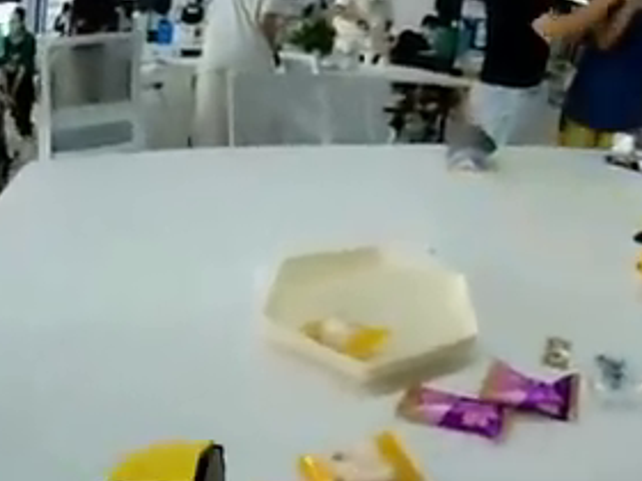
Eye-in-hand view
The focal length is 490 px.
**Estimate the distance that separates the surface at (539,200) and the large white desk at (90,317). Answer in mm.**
785mm.

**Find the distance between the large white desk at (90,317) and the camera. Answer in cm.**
47.0cm.

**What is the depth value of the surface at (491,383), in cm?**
37.3cm.

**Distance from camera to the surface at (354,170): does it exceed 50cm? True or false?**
True.

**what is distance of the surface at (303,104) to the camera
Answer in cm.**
122.2cm.

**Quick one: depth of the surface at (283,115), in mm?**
1199mm.

